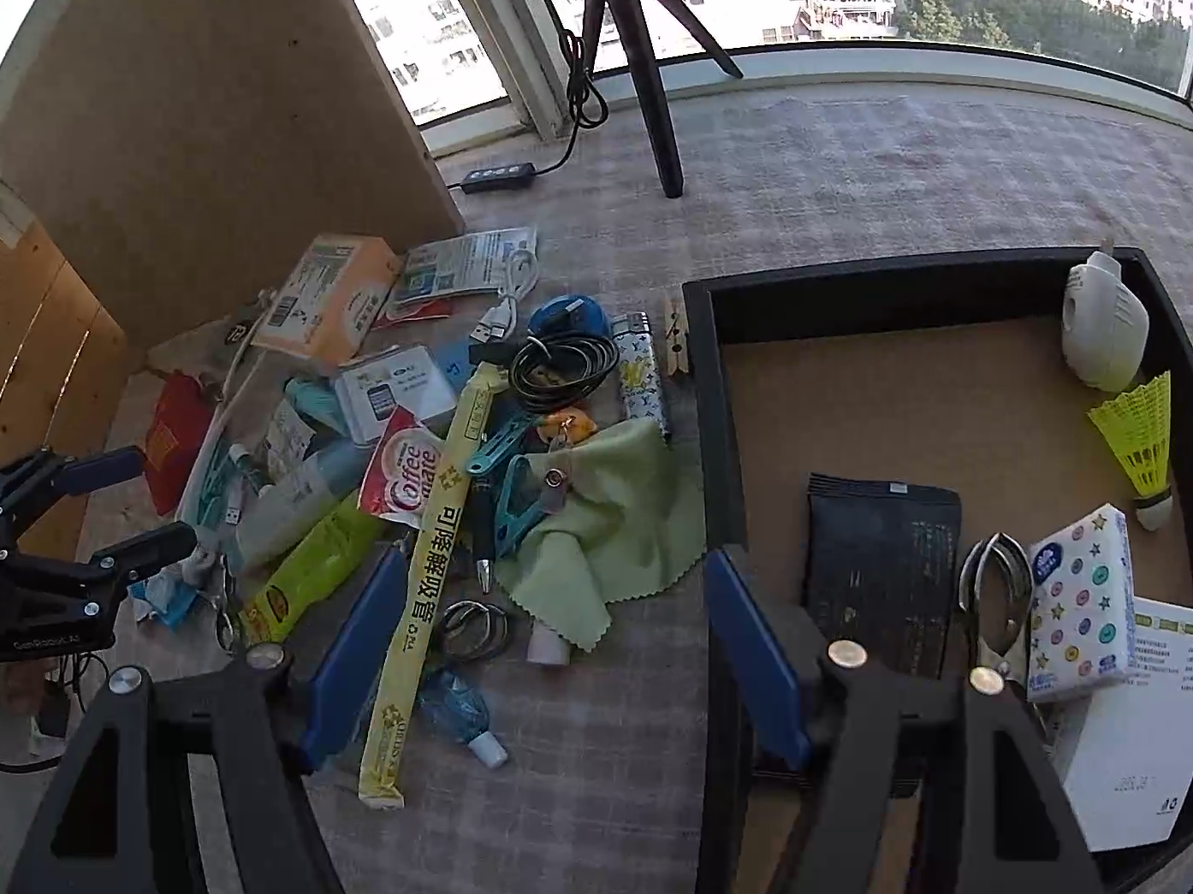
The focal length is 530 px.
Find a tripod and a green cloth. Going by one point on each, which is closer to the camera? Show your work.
Tripod: at (652, 90), depth ≈ 30.7 cm
Green cloth: at (614, 526), depth ≈ 25.3 cm
Comparison: 25.3 < 30.7
Closer: green cloth
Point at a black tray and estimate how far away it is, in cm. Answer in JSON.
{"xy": [712, 389], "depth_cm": 22.8}
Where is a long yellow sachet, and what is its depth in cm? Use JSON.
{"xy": [430, 569], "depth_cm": 25.7}
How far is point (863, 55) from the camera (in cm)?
35.4
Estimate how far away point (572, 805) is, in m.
0.205
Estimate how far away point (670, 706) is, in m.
0.214
